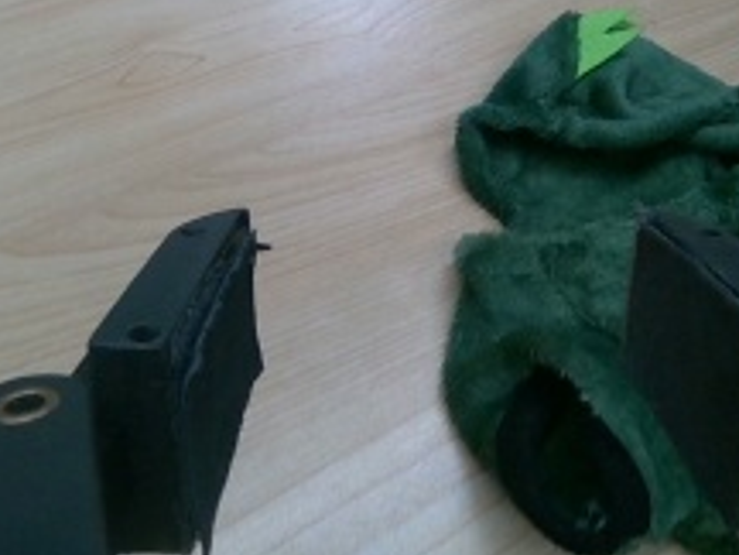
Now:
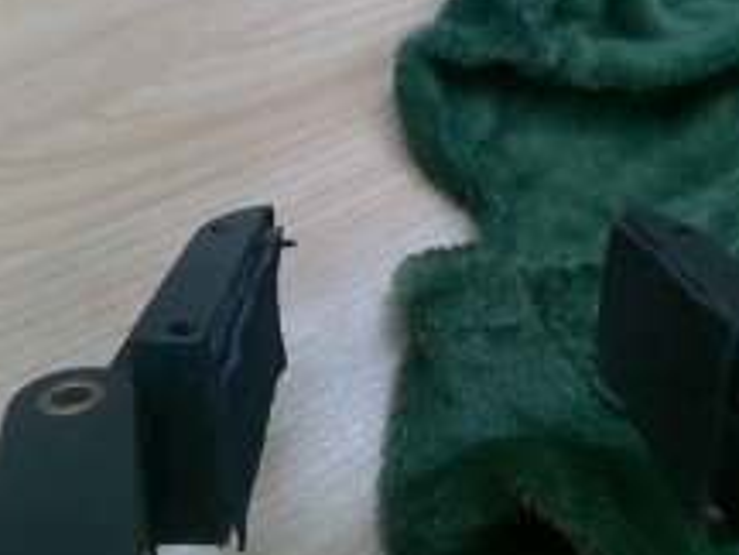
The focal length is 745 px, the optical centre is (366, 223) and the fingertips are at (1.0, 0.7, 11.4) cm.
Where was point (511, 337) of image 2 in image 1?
[526, 280]
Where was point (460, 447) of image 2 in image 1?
[494, 341]
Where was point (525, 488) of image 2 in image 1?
[537, 351]
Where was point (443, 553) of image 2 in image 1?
[481, 400]
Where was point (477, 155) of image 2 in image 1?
[507, 184]
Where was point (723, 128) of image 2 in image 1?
[668, 178]
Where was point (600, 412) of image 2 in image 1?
[581, 327]
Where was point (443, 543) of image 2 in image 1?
[482, 394]
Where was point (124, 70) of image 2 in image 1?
[281, 125]
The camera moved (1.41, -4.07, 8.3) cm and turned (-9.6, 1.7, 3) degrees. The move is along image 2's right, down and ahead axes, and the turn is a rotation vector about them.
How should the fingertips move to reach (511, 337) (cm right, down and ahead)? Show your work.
Match in image 1: (526, 280)
Lens distortion: small
With the camera's turn undone = (526, 280) rotated by (9.6, -1.7, -3) degrees = (503, 147)
Disparity in y = 147 − 337 = -190 px
Pixels from centre = 147 − 223 = -76 px
Depth = (focal length × move down − pixels from centre × move ahead) ÷ disparity = (745 × (-4.07) − (-76) × 8.3) ÷ (-190) = (-3032.15 − (-630.8)) ÷ (-190) = -2401.35 ÷ (-190) = 12.6 cm
Right of the camera = (x − centre x) × depth ÷ focal length = (511 − 366) × 12.6 ÷ 745 = 2.5 cm
Down from the camera = (y − centre y) × depth ÷ focal length = (337 − 223) × 12.6 ÷ 745 = 1.9 cm
From the fingertips = (right, down, depth) − fingertips = (2.5, 1.9, 12.6) − (1.0, 0.7, 11.4) = (1.5, 1.2, 1.2) cm
Between the fingers? maybe
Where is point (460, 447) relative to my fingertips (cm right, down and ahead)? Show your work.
Match in image 1: (494, 341)
Lens distortion: small
With the camera's turn undone = (494, 341) rotated by (9.6, -1.7, -3) degrees = (473, 209)
Disparity in y = 209 − 447 = -238 px
Pixels from centre = 209 − 223 = -14 px
Depth = (focal length × move down − pixels from centre × move ahead) ÷ disparity = (745 × (-4.07) − (-14) × 8.3) ÷ (-238) = (-3032.15 − (-116.2)) ÷ (-238) = -2915.95 ÷ (-238) = 12.3 cm
Right of the camera = (x − centre x) × depth ÷ focal length = (460 − 366) × 12.3 ÷ 745 = 1.6 cm
Down from the camera = (y − centre y) × depth ÷ focal length = (447 − 223) × 12.3 ÷ 745 = 3.7 cm
From the fingertips = (right, down, depth) − fingertips = (1.6, 3.7, 12.3) − (1.0, 0.7, 11.4) = (0.6, 3.0, 0.9) cm
Between the fingers? no
